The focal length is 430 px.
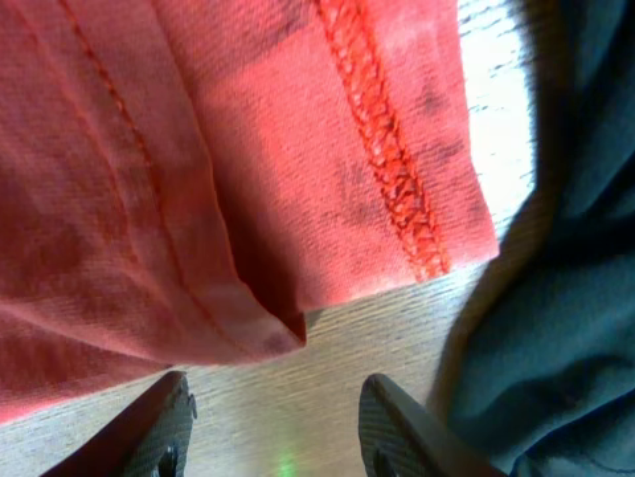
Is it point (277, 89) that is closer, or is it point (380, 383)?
point (277, 89)

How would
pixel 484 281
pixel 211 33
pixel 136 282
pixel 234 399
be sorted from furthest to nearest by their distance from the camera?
pixel 234 399, pixel 484 281, pixel 136 282, pixel 211 33

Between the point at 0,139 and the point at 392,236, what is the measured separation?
0.208ft

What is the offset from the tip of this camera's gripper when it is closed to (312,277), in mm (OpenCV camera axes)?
(9, -27, -12)

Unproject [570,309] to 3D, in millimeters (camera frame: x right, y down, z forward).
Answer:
(52, 15, 94)

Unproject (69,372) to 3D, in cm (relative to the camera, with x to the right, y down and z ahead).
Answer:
(-5.2, 2.8, 8.5)

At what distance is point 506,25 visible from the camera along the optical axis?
0.203 feet

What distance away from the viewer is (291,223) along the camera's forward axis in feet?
0.249

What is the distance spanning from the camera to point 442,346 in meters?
0.120

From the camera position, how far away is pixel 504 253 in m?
0.096

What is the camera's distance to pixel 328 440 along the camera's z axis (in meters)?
0.155

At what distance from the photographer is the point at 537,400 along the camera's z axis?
0.117 meters

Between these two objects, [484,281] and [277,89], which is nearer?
[277,89]

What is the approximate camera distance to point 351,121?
0.215ft

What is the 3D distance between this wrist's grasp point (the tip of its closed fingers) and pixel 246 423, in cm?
5.0

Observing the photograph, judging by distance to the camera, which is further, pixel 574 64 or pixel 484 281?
pixel 484 281

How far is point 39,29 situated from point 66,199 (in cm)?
2.5

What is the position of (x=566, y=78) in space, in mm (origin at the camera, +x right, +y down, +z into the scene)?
(38, -24, 69)

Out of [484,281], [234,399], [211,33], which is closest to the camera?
[211,33]

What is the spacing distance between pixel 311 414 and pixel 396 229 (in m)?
0.085

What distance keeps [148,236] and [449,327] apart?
0.263 feet

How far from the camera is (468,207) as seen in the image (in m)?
0.077

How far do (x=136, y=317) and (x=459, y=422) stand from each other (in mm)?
107

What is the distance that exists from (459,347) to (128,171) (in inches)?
3.90

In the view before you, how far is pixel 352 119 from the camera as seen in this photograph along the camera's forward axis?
0.065m

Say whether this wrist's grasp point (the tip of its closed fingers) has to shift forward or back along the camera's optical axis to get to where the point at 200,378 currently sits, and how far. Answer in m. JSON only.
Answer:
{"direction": "forward", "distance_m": 0.019}

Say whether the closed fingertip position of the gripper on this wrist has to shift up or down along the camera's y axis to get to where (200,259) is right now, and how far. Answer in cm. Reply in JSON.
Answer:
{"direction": "up", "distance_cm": 3.1}
